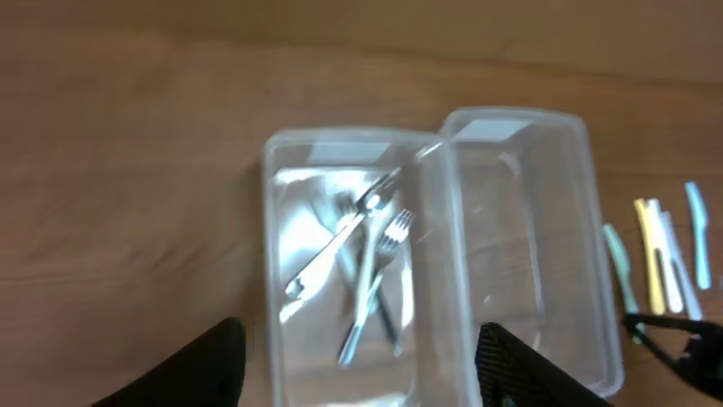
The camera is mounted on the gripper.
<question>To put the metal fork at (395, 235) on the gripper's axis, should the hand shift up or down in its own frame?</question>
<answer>down</answer>
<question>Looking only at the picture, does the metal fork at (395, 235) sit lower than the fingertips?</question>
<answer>no</answer>
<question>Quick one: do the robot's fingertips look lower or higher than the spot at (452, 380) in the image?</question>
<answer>higher</answer>
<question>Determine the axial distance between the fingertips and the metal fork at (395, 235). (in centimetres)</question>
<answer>~32.7 centimetres</answer>
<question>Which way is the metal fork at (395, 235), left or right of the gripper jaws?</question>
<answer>right</answer>
